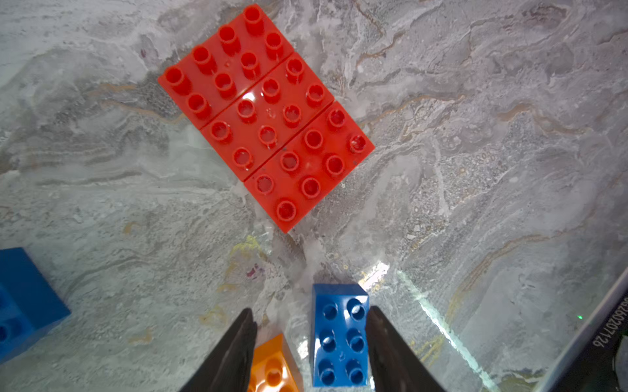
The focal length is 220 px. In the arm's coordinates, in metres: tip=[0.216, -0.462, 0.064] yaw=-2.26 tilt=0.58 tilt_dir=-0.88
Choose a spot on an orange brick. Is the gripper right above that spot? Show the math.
Orange brick: at (272, 366)
Spot straight below the gripper: (302, 282)
Error right in the image ≈ -0.019 m
Error up in the image ≈ -0.039 m
Image right, in the arm's axes = (cos(yaw), sin(yaw)) = (cos(-2.26), sin(-2.26)) = (-0.636, -0.772)
Image up, in the arm's axes = (-sin(yaw), cos(yaw)) = (0.772, -0.636)
Move = error right * image right + error up * image up = -0.019 * (-0.636, -0.772) + (-0.039) * (0.772, -0.636) = (-0.018, 0.039) m
Target = tip + move = (0.216, -0.462) + (-0.018, 0.039) = (0.198, -0.423) m
Distance to move = sqrt((-0.018)^2 + 0.039^2) = 0.043 m
Lined up (within 0.02 m)? 0.043 >= 0.02, so no
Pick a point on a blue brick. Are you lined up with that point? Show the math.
Blue brick: at (339, 336)
Spot straight below the gripper: (302, 282)
Error right in the image ≈ 0.020 m
Error up in the image ≈ -0.025 m
Image right, in the arm's axes = (cos(yaw), sin(yaw)) = (cos(-2.26), sin(-2.26)) = (-0.636, -0.772)
Image up, in the arm's axes = (-sin(yaw), cos(yaw)) = (0.772, -0.636)
Move = error right * image right + error up * image up = 0.020 * (-0.636, -0.772) + (-0.025) * (0.772, -0.636) = (-0.032, 0.000) m
Target = tip + move = (0.216, -0.462) + (-0.032, 0.000) = (0.184, -0.462) m
Distance to move = sqrt((-0.032)^2 + 0.000^2) = 0.032 m
Lined up (within 0.02 m)? 0.032 >= 0.02, so no
